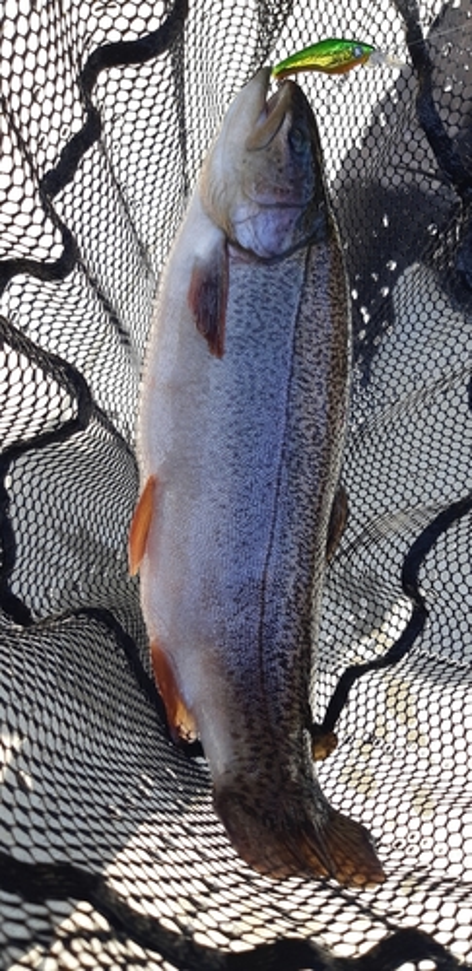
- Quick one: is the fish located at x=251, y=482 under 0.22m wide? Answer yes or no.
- yes
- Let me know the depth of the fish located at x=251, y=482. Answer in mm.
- around 755mm
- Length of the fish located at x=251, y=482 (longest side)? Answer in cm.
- around 44.0cm
